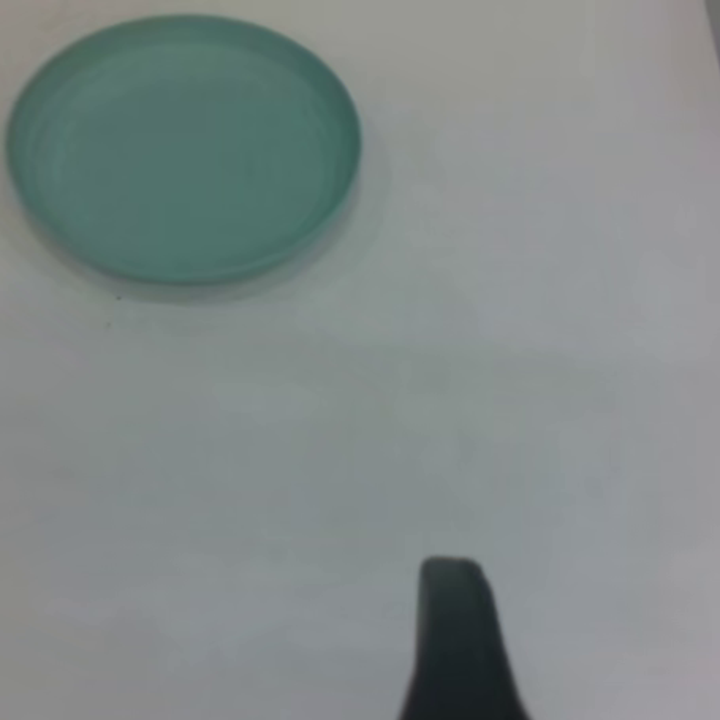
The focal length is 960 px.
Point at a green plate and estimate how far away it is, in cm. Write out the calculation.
Position in the image: (184, 149)
Edge pixels: (7, 149), (360, 149)
Span in the image = 360 − 7 = 353 px
Physical span ≈ 20.4 cm
Distance = focal length × physical span ÷ span in the image = 960 × 20.4 ÷ 353 = 55.5 cm
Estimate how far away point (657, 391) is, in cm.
51.3
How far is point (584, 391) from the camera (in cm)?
51.1
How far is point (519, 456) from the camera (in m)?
0.49
